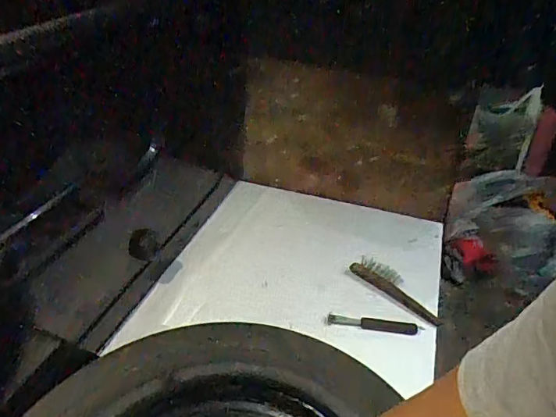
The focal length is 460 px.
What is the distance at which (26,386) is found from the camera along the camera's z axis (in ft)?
2.149

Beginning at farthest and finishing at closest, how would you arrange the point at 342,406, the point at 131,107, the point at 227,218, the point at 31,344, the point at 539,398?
the point at 227,218
the point at 131,107
the point at 31,344
the point at 342,406
the point at 539,398

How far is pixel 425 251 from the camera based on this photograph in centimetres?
106.0

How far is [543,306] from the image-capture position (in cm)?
28.9

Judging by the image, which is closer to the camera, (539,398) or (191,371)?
(539,398)

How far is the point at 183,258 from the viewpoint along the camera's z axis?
93.0cm

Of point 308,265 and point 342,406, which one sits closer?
point 342,406

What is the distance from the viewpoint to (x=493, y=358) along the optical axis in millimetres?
305

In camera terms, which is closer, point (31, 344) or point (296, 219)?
point (31, 344)

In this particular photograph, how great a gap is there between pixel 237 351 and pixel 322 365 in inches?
4.40

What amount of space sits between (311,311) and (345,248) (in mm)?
243

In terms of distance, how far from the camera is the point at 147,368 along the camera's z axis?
57.9 cm

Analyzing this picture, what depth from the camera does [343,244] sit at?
40.79 inches

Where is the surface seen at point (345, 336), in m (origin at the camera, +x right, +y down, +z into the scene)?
(0.123, 0.234, 0.830)

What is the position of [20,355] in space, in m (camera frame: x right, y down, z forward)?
(-0.369, 0.211, 0.654)

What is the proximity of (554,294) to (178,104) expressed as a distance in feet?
2.122

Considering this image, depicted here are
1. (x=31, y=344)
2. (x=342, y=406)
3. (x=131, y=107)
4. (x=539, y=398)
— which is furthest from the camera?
(x=131, y=107)

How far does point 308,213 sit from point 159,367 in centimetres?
55.4

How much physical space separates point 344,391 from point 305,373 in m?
0.053

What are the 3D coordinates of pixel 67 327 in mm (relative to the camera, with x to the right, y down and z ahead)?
(-343, 194, 742)

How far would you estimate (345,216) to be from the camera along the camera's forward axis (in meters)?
1.071

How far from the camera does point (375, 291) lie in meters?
0.911

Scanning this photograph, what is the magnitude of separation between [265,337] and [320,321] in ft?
0.803
